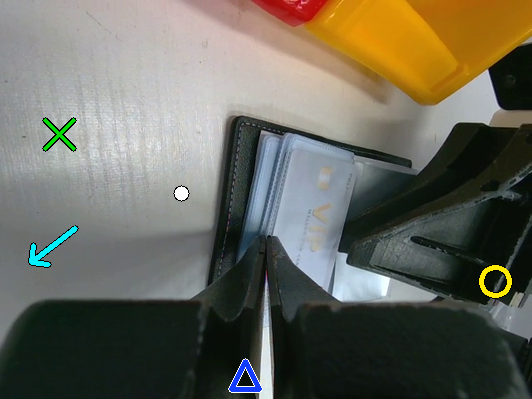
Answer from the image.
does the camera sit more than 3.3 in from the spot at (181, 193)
Yes
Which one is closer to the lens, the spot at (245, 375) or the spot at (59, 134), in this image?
spot at (245, 375)
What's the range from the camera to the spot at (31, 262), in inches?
3.9
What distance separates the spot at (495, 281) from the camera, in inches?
6.7
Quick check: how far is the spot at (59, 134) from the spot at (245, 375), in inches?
3.4
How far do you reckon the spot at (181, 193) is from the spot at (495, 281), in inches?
6.5
